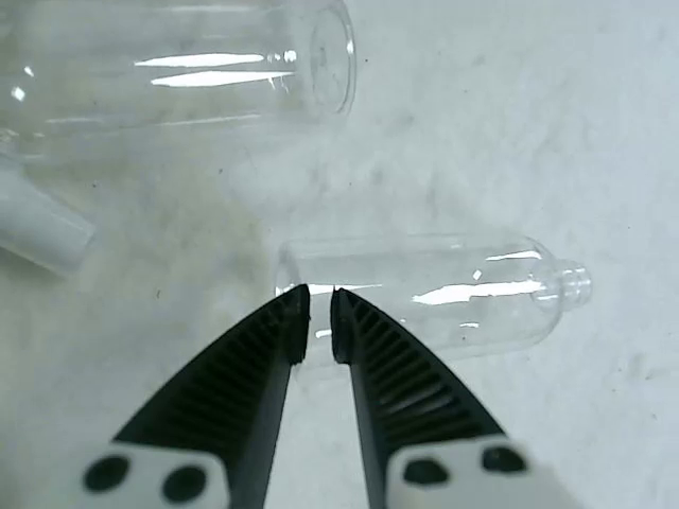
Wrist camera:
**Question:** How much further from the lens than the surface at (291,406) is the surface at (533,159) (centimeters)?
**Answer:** 4.5 centimeters

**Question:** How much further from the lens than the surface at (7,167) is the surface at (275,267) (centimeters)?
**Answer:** 3.9 centimeters

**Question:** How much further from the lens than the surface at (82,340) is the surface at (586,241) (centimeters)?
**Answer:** 7.7 centimeters

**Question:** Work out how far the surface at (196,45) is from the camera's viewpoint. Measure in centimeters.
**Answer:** 17.7 centimeters

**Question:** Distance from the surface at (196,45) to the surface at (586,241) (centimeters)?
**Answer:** 20.3 centimeters

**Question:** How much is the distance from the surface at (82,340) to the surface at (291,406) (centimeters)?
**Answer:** 8.0 centimeters

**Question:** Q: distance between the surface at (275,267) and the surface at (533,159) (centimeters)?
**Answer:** 13.8 centimeters

